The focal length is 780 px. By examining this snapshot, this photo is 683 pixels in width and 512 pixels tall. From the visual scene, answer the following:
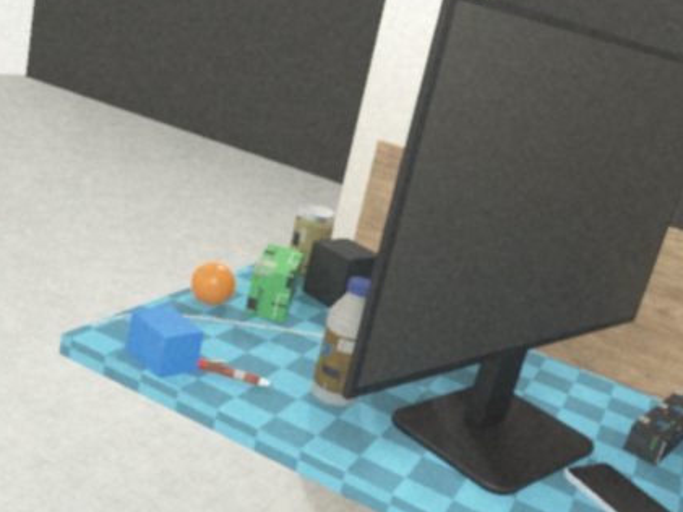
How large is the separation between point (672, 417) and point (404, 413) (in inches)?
14.47

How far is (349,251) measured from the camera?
1.20 metres

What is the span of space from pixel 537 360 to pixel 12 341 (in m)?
1.57

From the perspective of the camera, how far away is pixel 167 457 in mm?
1837

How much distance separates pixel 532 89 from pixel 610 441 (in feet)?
1.66

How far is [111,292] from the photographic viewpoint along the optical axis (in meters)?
2.64

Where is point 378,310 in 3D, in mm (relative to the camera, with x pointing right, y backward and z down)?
(32, -675, 47)

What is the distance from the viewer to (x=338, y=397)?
0.92 metres

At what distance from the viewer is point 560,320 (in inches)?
36.74

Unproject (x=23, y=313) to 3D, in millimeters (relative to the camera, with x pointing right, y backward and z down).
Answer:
(-953, -2353, 172)

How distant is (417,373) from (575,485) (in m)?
0.26

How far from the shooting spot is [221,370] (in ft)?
3.02

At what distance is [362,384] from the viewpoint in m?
0.70

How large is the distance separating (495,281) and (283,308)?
1.290 feet

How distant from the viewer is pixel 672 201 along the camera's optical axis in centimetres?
103.5

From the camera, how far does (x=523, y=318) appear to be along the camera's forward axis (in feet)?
2.84

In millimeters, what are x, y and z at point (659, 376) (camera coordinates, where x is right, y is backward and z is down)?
(609, -1497, 231)
